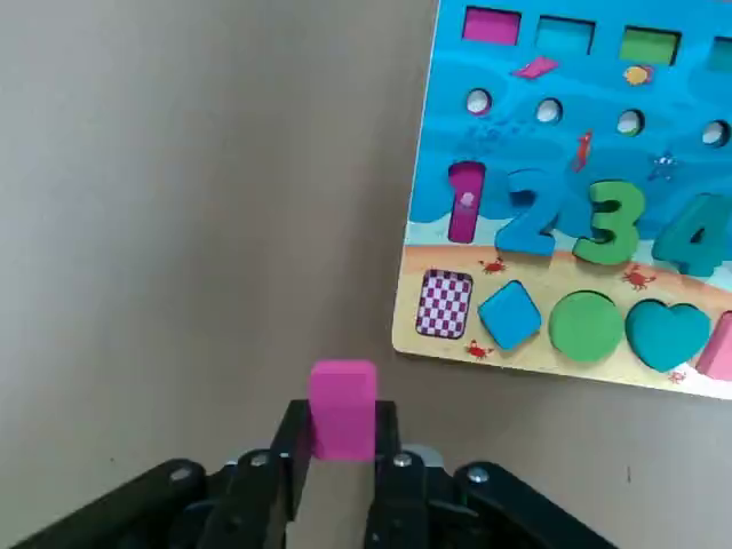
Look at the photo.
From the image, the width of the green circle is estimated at 3.5 cm.
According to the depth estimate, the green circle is 21.7 cm from the camera.
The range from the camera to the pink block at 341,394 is 14.8 cm.
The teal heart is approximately 3.8 cm in width.
